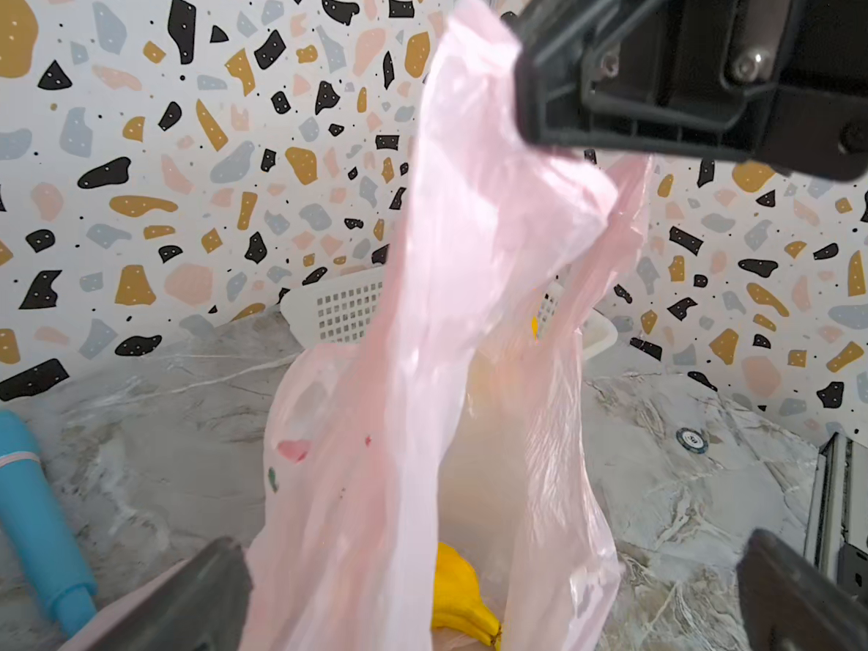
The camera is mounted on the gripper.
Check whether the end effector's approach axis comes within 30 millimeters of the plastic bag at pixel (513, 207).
No.

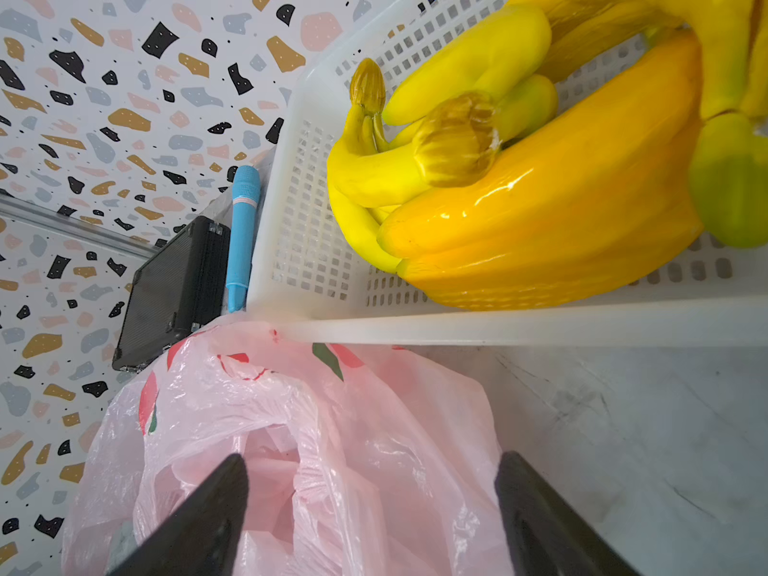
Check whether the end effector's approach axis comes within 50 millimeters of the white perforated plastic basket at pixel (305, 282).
No.

